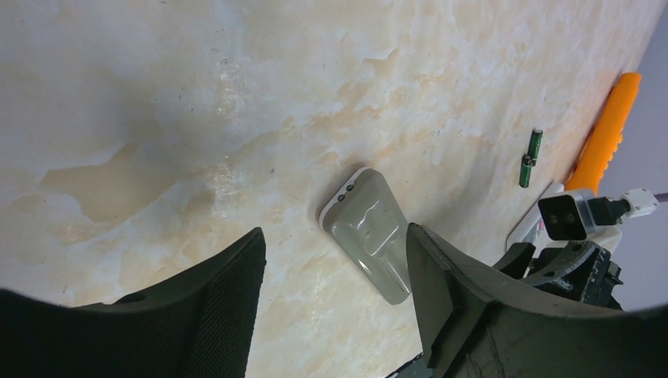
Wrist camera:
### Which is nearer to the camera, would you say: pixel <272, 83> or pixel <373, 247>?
Pixel <272, 83>

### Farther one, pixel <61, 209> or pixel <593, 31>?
Pixel <593, 31>

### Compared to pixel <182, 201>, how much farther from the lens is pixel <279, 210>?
1.4 in

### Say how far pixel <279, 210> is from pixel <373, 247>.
2.7 in

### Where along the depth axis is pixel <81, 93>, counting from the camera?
4.6 in

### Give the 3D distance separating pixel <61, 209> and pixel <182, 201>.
1.7 in

